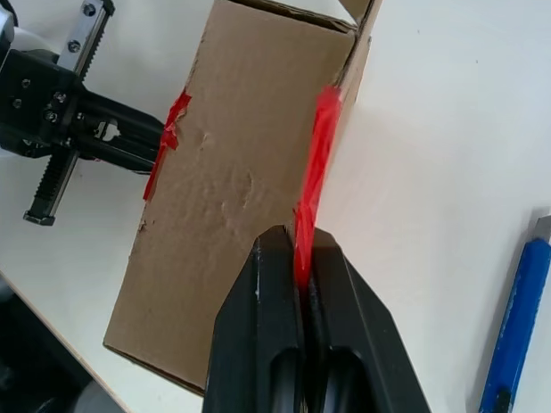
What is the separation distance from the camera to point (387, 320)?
6.4 cm

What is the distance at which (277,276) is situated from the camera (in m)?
0.067

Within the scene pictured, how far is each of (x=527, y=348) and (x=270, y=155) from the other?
186 mm

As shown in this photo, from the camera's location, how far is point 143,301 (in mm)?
120

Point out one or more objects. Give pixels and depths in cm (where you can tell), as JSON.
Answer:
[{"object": "blue cutter", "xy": [518, 331], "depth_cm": 19.3}, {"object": "red tape", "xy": [316, 161]}]

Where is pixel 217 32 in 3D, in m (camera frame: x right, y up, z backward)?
(-0.020, 0.059, -0.120)

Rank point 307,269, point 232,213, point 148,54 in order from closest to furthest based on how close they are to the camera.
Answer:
1. point 307,269
2. point 232,213
3. point 148,54

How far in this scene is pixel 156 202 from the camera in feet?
0.385

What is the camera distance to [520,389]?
0.655 ft

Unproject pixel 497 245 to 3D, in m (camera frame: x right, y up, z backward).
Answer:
(0.128, -0.023, -0.203)

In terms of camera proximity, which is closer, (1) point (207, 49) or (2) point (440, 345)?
(1) point (207, 49)

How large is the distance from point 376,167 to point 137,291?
15.1 centimetres

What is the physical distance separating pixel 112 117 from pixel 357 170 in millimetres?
140

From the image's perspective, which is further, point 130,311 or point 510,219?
point 510,219

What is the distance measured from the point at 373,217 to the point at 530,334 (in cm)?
10.5

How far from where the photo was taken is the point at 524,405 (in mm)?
199

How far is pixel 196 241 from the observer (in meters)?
0.115

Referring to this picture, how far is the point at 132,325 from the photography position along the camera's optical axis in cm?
12.2
